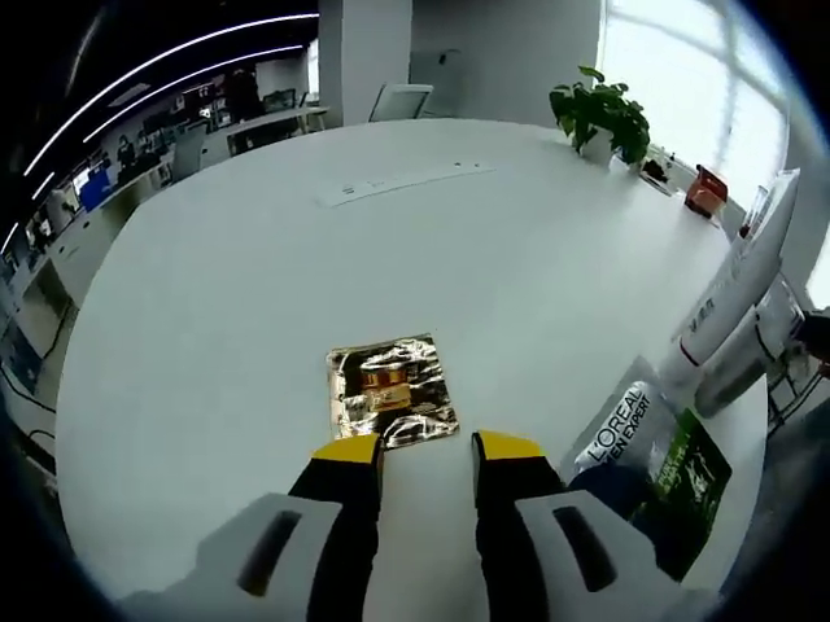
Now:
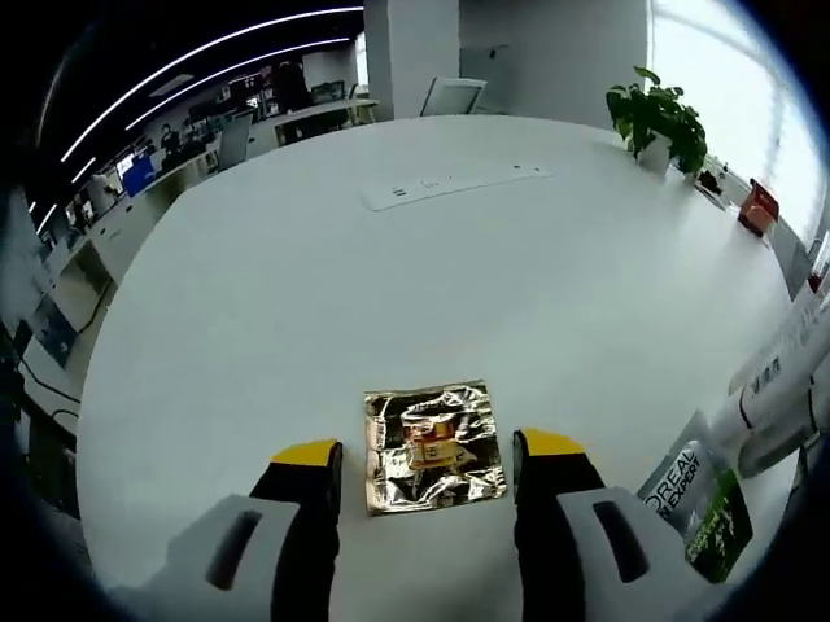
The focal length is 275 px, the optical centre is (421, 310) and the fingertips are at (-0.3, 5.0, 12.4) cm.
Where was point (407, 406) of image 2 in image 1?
[363, 359]
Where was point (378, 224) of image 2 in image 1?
[330, 219]
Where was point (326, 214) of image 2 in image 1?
[282, 214]
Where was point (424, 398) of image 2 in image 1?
[378, 351]
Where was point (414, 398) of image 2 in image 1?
[369, 352]
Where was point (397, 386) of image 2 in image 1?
[354, 345]
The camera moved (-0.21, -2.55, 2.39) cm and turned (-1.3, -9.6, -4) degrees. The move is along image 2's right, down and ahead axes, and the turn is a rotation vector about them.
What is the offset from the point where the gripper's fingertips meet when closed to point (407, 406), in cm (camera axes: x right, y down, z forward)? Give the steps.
Same point in image 1: (363, 359)
Lens distortion: small
Corrected for the turn = (363, 359) rotated by (1.3, 9.6, 4) degrees = (407, 349)
Disparity in y = 349 - 406 = -57 px
Pixels from centre = 349 - 310 = 39 px
Depth = (focal length · move down - pixels from centre · move ahead) / disparity = (275 · (-2.55) - 39 · 2.39) / (-57) = (-701.25 - 93.21) / (-57) = -794.46 / (-57) = 13.9 cm
Right of the camera ≈ -0.8 cm
Down from the camera ≈ 5.1 cm
From the fingertips = (right, down, depth) - fingertips = (-0.8, 5.1, 13.9) - (-0.3, 5.0, 12.4) = (-0.5, 0.1, 1.5) cm
Between the fingers? maybe
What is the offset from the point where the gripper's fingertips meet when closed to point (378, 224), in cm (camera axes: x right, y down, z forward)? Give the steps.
Same point in image 1: (330, 219)
Lens distortion: too large to triangulate
Estimated depth ≈ 25.4 cm
Right of the camera ≈ -4.2 cm
Down from the camera ≈ -8.3 cm
From the fingertips = (right, down, depth) - fingertips = (-4.2, -8.3, 25.4) - (-0.3, 5.0, 12.4) = (-3.9, -13.3, 13.0) cm
Between the fingers? no
